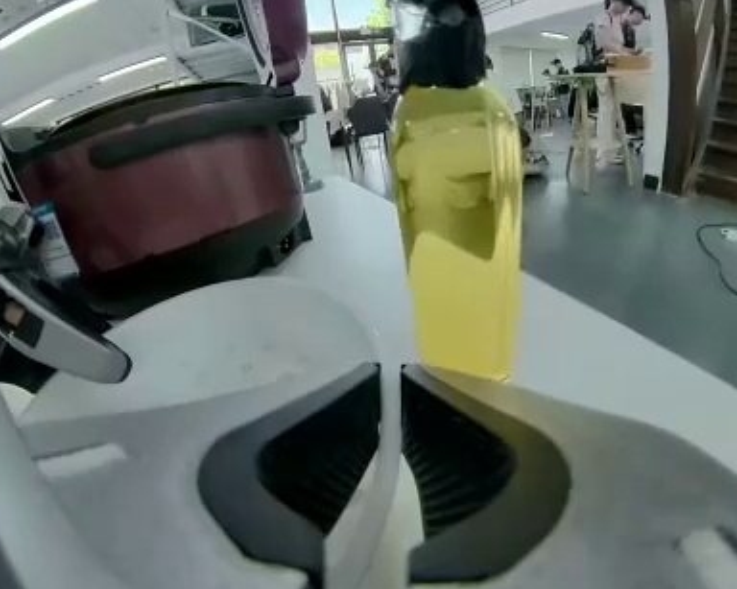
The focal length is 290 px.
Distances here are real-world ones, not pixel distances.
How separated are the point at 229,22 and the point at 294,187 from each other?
1.561 meters

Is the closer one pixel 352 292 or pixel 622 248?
pixel 352 292

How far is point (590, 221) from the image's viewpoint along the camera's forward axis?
1.203m

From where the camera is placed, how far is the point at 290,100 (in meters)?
0.224

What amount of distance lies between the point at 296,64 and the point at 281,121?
6.6 centimetres

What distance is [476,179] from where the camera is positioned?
0.081m

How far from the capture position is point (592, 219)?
3.982 ft

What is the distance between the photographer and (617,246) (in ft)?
3.279

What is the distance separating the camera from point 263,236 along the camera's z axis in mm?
275

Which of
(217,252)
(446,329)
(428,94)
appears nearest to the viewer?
(428,94)

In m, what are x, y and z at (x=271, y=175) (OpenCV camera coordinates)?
(-0.096, -0.111, 0.257)

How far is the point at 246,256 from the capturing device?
27.1cm

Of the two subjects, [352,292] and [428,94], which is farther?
[352,292]

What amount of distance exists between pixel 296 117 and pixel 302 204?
104 mm

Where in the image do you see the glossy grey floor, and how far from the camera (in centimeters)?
(609, 225), 113.6 centimeters

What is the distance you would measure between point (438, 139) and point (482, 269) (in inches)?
1.90

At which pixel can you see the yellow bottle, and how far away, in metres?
(453, 238), 0.094 metres

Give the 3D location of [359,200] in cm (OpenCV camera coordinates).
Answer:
(-1.7, -16.2, 48.5)

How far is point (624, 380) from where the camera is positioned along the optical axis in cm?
13.3
